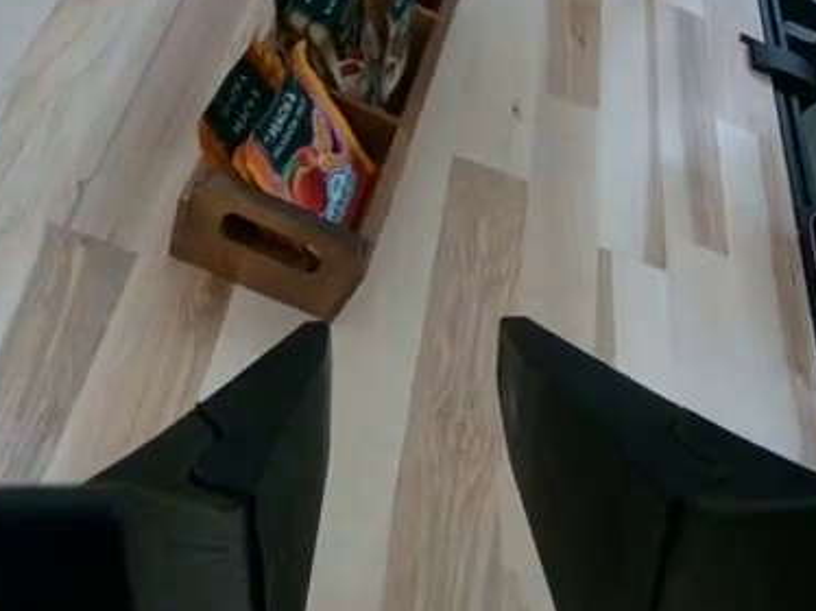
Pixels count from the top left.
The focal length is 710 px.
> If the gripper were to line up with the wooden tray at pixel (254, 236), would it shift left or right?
left
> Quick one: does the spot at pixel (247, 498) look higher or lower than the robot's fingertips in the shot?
lower
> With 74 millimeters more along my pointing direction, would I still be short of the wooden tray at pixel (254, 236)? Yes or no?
yes
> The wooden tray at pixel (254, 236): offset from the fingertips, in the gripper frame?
52 millimeters to the left, then 44 millimeters down, then 171 millimeters forward
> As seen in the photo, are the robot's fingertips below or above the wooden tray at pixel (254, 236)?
below
